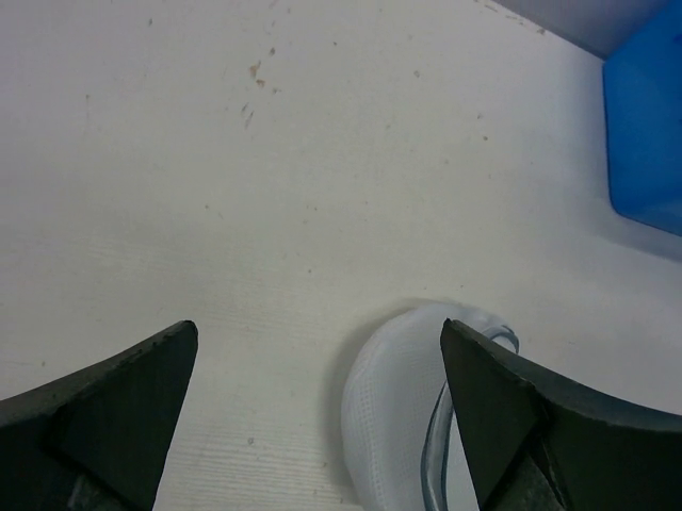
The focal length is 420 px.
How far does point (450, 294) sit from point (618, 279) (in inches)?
10.29

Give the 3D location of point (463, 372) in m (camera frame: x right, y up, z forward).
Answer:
(0.035, -0.035, 0.127)

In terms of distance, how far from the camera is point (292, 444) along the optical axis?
13.02 inches

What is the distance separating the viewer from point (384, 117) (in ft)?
1.42

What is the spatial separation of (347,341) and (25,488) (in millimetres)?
307

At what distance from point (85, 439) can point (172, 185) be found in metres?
0.29

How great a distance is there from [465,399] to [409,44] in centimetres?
44.9

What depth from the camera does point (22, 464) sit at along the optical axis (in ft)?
0.22

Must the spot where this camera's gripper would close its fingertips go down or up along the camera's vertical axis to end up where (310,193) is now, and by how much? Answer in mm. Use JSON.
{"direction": "up", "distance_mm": 85}

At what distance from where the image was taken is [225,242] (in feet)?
1.13

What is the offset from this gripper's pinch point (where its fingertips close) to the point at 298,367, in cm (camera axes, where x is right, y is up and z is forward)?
(-3.3, -6.6, 19.7)

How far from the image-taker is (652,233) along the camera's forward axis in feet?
1.86

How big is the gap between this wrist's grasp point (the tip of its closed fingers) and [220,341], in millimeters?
205

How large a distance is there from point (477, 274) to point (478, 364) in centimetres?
33.9

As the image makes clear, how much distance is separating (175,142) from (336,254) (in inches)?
6.57

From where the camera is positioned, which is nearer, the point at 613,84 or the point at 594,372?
the point at 594,372

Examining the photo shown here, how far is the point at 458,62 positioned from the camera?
1.613 feet

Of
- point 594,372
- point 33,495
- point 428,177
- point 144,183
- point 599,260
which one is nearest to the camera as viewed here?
point 33,495

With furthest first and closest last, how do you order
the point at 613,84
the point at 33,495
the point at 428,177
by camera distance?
the point at 613,84 > the point at 428,177 > the point at 33,495

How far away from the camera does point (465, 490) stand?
1.071 feet

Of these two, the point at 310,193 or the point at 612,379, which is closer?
the point at 310,193

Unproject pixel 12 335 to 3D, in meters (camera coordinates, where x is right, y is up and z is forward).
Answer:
(-0.226, -0.052, 0.276)

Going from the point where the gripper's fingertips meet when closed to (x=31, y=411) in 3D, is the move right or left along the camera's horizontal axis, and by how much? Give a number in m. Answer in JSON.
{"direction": "left", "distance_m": 0.048}

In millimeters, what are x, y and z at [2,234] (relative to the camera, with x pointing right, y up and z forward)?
(-240, 17, 286)

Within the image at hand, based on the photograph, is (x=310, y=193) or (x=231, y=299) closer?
(x=231, y=299)

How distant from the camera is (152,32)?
0.36 meters

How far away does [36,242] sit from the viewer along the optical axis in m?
0.29
